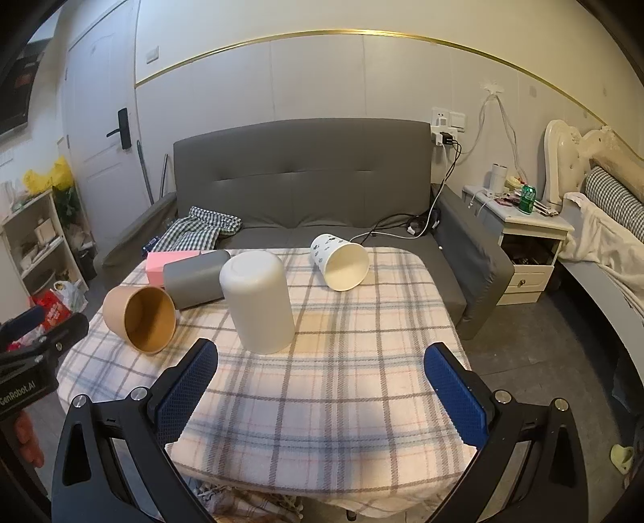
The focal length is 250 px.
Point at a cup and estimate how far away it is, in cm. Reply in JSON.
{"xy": [343, 262], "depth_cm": 35.7}
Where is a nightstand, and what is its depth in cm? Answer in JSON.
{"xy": [531, 242], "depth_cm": 97.2}
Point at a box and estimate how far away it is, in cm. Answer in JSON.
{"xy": [155, 262], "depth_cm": 33.8}
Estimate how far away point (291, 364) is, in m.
0.255
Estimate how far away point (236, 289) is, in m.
0.223
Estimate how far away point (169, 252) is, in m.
0.358
